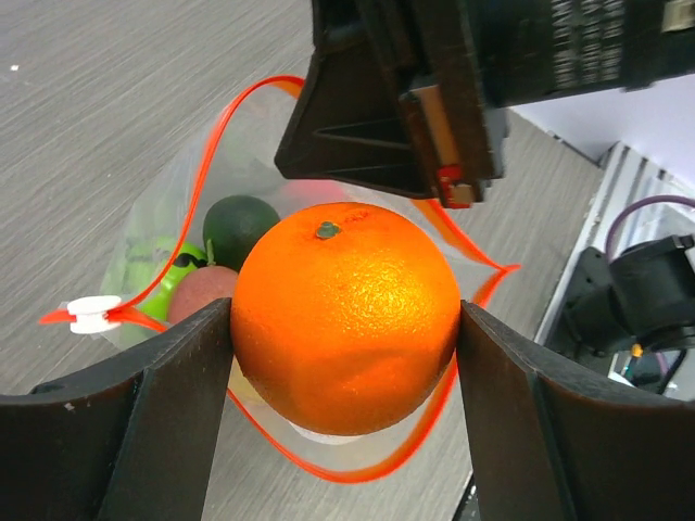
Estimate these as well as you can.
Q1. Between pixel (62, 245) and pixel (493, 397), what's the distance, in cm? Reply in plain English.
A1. It's about 39.5 centimetres.

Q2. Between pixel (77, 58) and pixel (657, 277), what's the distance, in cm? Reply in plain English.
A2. It's about 60.2 centimetres.

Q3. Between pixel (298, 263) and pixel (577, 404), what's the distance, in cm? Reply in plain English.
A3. It's about 7.9 centimetres.

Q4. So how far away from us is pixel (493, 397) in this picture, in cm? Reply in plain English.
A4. About 10.3 centimetres.

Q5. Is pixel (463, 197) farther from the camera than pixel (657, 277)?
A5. Nope

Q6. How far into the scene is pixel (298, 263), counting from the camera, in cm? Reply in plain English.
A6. Its depth is about 12.3 centimetres.

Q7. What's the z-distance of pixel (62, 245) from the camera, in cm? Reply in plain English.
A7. About 37.1 centimetres.

